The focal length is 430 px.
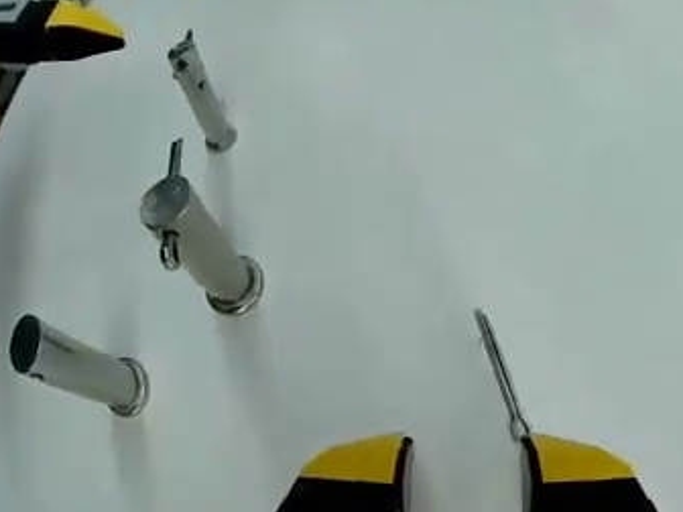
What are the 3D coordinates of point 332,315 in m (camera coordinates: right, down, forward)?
(-0.004, 0.024, 0.171)

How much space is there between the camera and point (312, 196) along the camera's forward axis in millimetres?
200

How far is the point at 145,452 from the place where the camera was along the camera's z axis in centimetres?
15.7

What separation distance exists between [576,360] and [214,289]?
14.2 centimetres

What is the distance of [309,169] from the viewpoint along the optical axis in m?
0.207

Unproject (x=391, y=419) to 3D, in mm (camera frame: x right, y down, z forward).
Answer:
(16, 59, 149)

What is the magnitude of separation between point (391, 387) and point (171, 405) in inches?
3.65

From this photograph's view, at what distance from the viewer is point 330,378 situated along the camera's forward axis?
0.523 ft

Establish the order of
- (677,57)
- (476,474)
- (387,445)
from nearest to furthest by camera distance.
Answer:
(387,445) → (476,474) → (677,57)

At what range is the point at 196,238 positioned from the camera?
0.449 ft

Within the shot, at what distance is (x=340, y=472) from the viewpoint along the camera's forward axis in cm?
9.3

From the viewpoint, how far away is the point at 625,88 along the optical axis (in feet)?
0.677

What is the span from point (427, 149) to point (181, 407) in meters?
0.163

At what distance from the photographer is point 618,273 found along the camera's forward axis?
15.7 centimetres

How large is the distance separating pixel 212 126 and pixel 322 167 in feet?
0.206

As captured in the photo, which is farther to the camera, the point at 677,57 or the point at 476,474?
the point at 677,57

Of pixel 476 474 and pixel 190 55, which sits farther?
pixel 190 55

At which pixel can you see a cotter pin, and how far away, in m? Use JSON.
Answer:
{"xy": [499, 372], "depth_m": 0.148}
